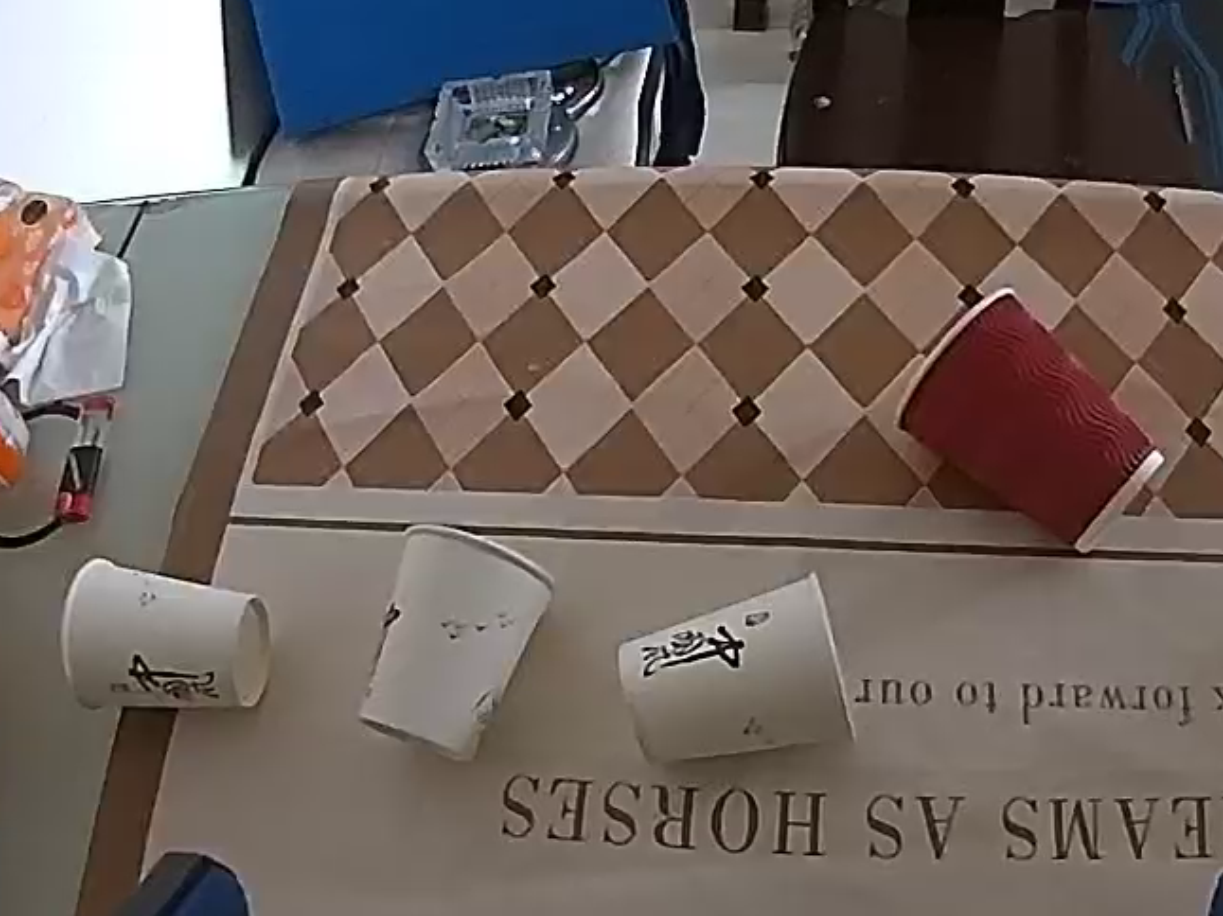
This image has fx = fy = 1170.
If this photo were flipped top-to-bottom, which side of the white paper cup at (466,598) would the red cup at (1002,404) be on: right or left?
Right.
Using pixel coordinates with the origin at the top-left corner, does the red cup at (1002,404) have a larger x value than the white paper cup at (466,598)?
Yes.
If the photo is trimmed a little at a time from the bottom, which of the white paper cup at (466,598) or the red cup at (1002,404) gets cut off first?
The white paper cup.
